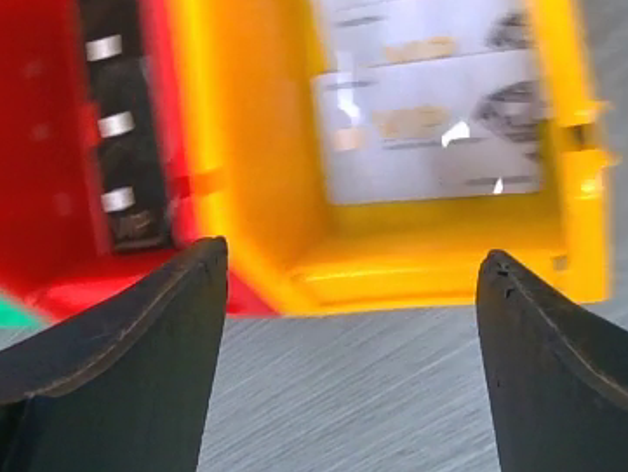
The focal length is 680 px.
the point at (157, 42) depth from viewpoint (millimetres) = 222
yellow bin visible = Yes.
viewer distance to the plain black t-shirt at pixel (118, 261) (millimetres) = Not found.
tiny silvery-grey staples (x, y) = Not in frame.
